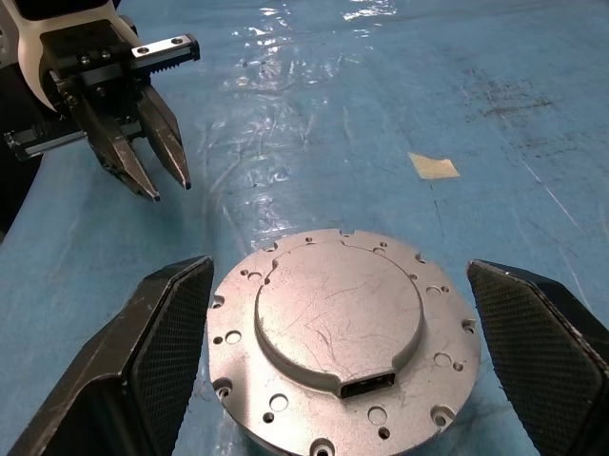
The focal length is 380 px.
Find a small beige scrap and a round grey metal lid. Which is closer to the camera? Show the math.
Small beige scrap: at (430, 168), depth: about 23.4 cm
Round grey metal lid: at (345, 339), depth: about 10.5 cm
Depths: 10.5 < 23.4
Closer: round grey metal lid
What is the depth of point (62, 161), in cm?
26.6
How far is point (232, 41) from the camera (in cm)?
37.2
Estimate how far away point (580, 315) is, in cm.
6.8
